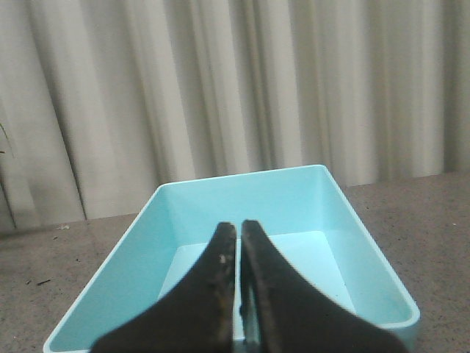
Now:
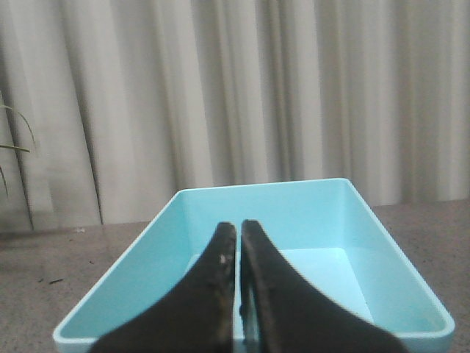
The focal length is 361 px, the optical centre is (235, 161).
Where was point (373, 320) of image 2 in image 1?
[352, 303]
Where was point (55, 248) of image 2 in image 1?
[40, 247]
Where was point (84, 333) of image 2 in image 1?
[75, 340]
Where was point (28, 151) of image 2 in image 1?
[3, 153]
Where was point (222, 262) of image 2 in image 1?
on the gripper
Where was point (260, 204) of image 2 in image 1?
[241, 194]
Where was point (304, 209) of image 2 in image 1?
[284, 196]
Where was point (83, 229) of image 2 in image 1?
[67, 226]
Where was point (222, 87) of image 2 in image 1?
[198, 77]
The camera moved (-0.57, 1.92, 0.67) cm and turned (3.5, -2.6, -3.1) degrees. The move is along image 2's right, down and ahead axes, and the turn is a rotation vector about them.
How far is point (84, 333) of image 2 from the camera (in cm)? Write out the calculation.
Same point in image 1: (75, 340)
Lens distortion: small
Without the rotation = (75, 340) rotated by (-3.5, 2.6, 3.1) degrees = (79, 356)
Disparity in y = 356 - 333 = 23 px
Pixels from centre = 356 - 161 = 195 px
Depth = (focal length × move down - pixels from centre × move ahead) / disparity = (361 × 1.92 - 195 × 0.67) / 23 = (693.12 - 130.65) / 23 = 562.47 / 23 = 24.5 cm
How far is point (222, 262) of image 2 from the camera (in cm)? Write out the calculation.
Same point in image 1: it moves with the camera, so can't triangulate
Depth by eye ≈ 8.4 cm
